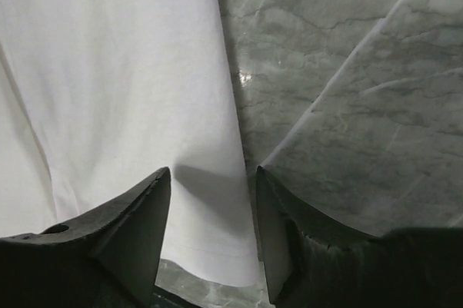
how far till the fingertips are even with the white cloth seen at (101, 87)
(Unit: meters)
approximately 0.044m
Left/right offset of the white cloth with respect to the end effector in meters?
left by 0.060m
